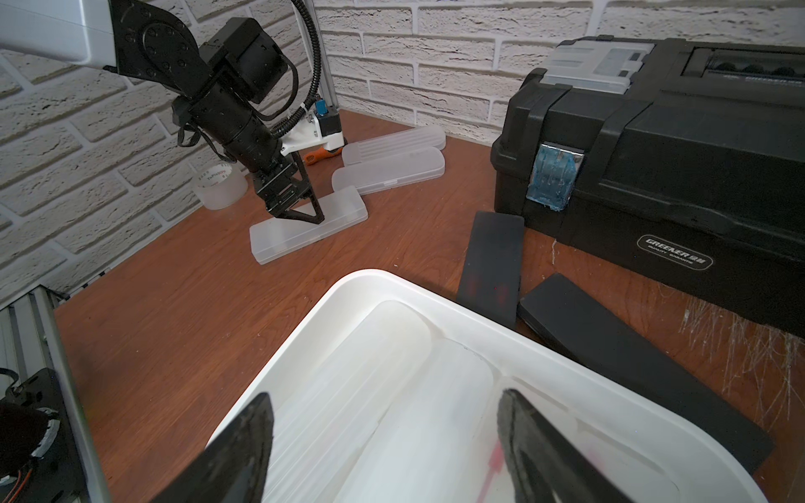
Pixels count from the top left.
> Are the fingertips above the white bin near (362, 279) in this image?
no
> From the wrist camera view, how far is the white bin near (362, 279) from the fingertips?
roughly 23.5cm
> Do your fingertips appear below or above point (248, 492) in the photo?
above
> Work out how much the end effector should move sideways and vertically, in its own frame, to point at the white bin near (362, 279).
3.3cm to the left, then 9.0cm down
